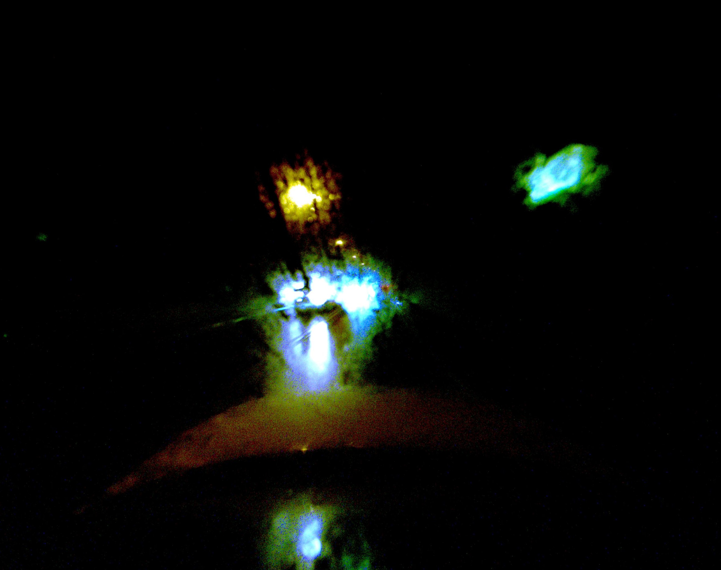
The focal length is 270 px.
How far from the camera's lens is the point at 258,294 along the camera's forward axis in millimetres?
17300

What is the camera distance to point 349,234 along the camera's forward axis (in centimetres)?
1876

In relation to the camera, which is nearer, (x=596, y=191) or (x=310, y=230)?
(x=596, y=191)

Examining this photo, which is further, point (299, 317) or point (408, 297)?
point (408, 297)

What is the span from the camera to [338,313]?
1487 centimetres

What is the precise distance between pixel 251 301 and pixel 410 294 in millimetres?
13517

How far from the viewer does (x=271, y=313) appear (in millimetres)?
15111

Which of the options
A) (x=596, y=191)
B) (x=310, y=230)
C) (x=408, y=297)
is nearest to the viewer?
(x=596, y=191)

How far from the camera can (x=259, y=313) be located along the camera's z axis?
1393 centimetres

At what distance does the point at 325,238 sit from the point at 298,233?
275 centimetres

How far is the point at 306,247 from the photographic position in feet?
75.7

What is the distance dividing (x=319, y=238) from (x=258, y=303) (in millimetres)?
6233

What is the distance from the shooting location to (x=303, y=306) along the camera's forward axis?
1595cm

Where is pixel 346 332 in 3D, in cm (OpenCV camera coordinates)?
(-63, 161, 897)

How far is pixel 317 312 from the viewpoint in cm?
1589

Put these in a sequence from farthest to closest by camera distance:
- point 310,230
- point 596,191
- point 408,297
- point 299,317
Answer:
point 408,297 > point 310,230 > point 299,317 > point 596,191

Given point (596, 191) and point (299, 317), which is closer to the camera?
point (596, 191)

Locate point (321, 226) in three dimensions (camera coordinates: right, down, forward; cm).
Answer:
(-247, -314, 1526)

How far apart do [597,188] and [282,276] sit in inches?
800

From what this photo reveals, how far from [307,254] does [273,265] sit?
7.31 metres

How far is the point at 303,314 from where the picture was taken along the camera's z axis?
16.1 meters

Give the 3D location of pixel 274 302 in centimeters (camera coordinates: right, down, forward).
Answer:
(-650, 133, 1934)

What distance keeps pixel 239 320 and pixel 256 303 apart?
5.37 metres
